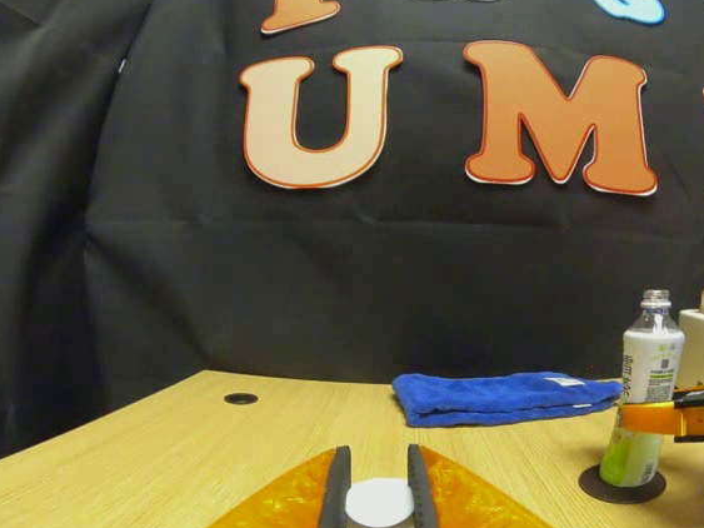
So how far is the spot at pixel (325, 363) from the teacup lid at (379, 503)? No need to be exact. Use a full sentence.
Answer:
A string stretched from the spot at pixel (325, 363) to the teacup lid at (379, 503) would measure 633 millimeters.
So how far is the spot at pixel (664, 240) from the spot at pixel (654, 245)? No need to be exact. Use a full sentence.
Answer:
A string stretched from the spot at pixel (664, 240) to the spot at pixel (654, 245) would measure 26 millimeters.
So how far is the spot at pixel (452, 282) from the spot at pixel (404, 441)? No need to be exact. Use a full sentence.
Answer:
A string stretched from the spot at pixel (452, 282) to the spot at pixel (404, 441) would measure 323 millimeters.
So how far is the spot at pixel (484, 145) from the spot at pixel (392, 512)? No need to be exact. Use a full sentence.
Answer:
A string stretched from the spot at pixel (484, 145) to the spot at pixel (392, 512) would measure 674 millimeters.
Let me know the depth of the teacup lid at (379, 503). No need to be exact. Use a full sentence.
Answer:
In camera coordinates, the teacup lid at (379, 503) has a depth of 101 millimeters.
